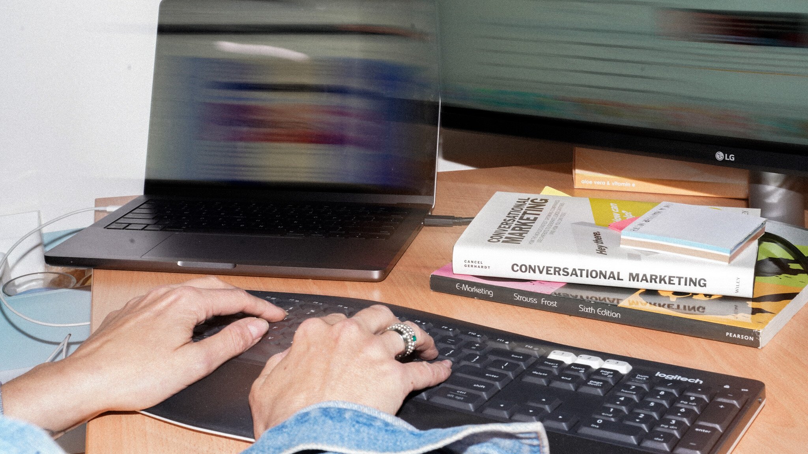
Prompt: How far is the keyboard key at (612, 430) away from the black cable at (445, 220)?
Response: approximately 40.6 cm

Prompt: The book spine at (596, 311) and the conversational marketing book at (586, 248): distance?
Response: approximately 5.2 cm

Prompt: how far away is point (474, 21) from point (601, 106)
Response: approximately 16.0 cm

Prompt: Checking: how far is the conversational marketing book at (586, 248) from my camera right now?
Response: approximately 77.6 cm

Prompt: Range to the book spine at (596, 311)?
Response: approximately 75.2 cm

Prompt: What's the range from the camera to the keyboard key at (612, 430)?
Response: approximately 59.3 cm

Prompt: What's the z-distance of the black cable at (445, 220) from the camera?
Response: approximately 97.0 cm

